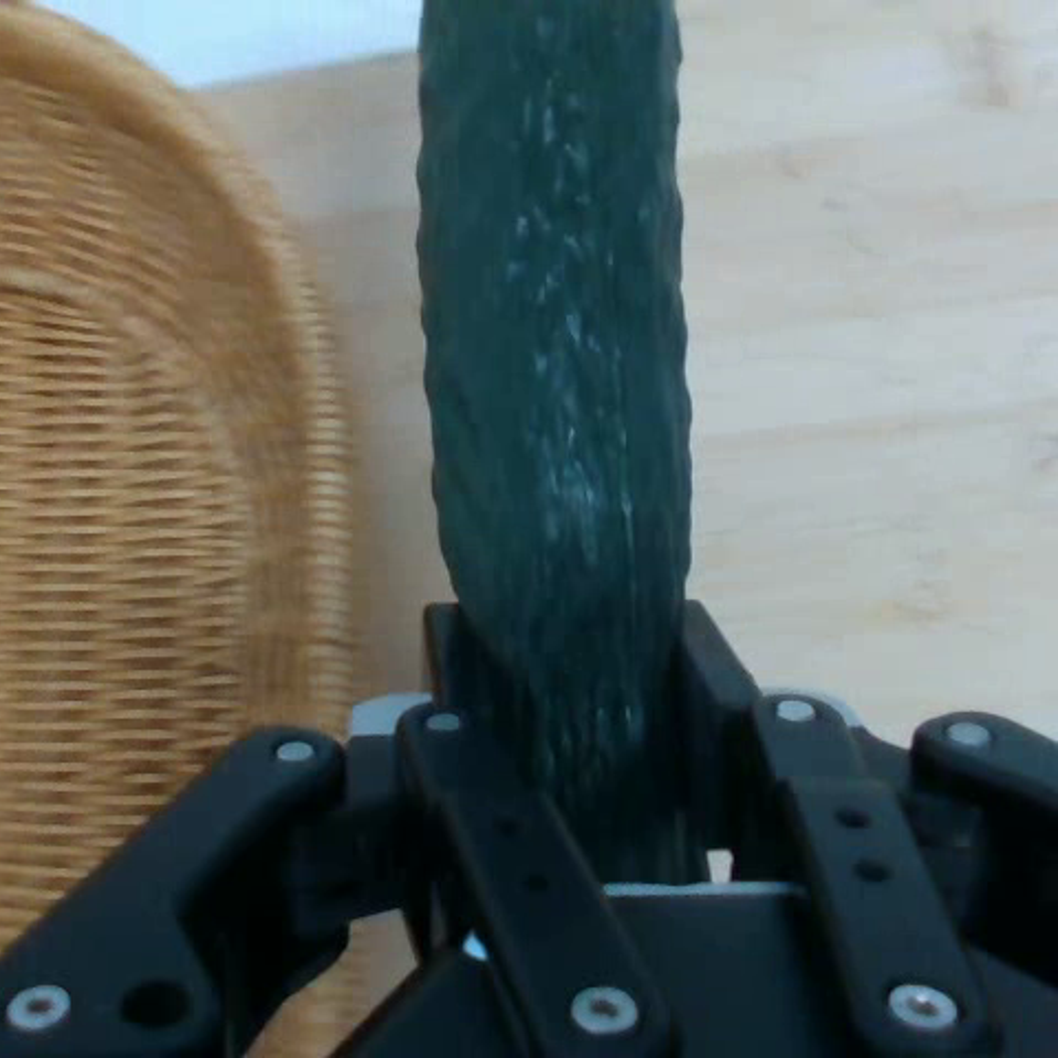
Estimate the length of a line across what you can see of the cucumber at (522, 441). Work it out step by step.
True size ≈ 3.4 cm
Edges: (433, 445), (688, 436)
Apparent size = √((688 - 433)² + (445 - 436)²) = 255 px
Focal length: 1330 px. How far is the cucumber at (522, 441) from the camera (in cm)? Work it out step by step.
Distance = focal length × true size / apparent size = 1330 × 3.4 / 255 = 17.7 cm
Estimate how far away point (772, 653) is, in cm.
30.7
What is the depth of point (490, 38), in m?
0.179
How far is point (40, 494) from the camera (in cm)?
34.7
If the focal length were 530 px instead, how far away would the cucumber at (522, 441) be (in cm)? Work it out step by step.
Distance = focal length × true size / apparent size = 530 × 3.4 / 255 = 7.1 cm
